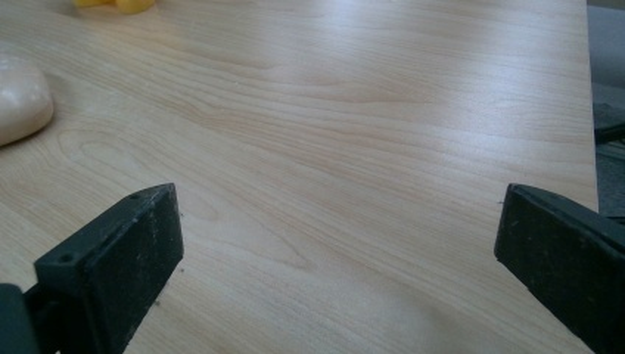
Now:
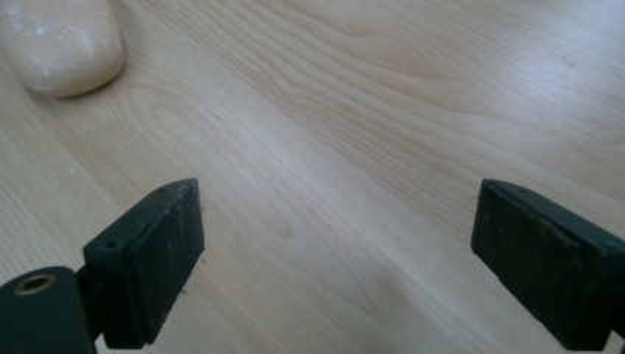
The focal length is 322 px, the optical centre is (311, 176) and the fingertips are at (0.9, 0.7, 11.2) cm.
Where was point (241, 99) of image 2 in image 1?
[167, 125]
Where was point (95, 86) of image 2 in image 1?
[22, 134]
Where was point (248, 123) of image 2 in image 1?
[175, 141]
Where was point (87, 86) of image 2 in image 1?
[13, 133]
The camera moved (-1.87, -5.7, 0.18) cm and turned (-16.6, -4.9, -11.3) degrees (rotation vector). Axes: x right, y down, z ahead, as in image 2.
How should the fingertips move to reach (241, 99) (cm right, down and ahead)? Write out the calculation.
Match in image 1: (167, 125)
Lens distortion: small
Corrected for the turn = (167, 125) rotated by (16.6, 4.9, 11.3) degrees = (209, -2)
Shift in y = -2 - 99 = -101 px
Pixels from centre = -2 - 176 = -178 px
Depth = (focal length * move down - pixels from centre * move ahead) / shift = (322 * (-5.7) - (-178) * 0.18) / (-101) = (-1835.4 - (-32.04)) / (-101) = -1803.36 / (-101) = 17.9 cm
Right of the camera = (x - centre x) * depth / focal length = (241 - 311) * 17.9 / 322 = -3.9 cm
Down from the camera = (y - centre y) * depth / focal length = (99 - 176) * 17.9 / 322 = -4.3 cm
Offset = (right, down, depth) - fingertips = (-3.9, -4.3, 17.9) - (0.9, 0.7, 11.2) = (-4.8, -5.0, 6.7) cm
Would closing now pinch that exact spot? no
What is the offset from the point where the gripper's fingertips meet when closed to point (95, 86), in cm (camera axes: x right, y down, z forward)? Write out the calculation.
Match in image 1: (22, 134)
Lens distortion: small
Corrected for the turn = (22, 134) rotated by (16.6, 4.9, 11.3) degrees = (64, -18)
Shift in y = -18 - 86 = -104 px
Pixels from centre = -18 - 176 = -194 px
Depth = (focal length * move down - pixels from centre * move ahead) / shift = (322 * (-5.7) - (-194) * 0.18) / (-104) = (-1835.4 - (-34.92)) / (-104) = -1800.48 / (-104) = 17.3 cm
Right of the camera ≈ -11.8 cm
Down from the camera ≈ -4.9 cm
Offset = (right, down, depth) - fingertips = (-11.8, -4.9, 17.3) - (0.9, 0.7, 11.2) = (-12.7, -5.6, 6.1) cm
Would closing now pinch that exact spot? no
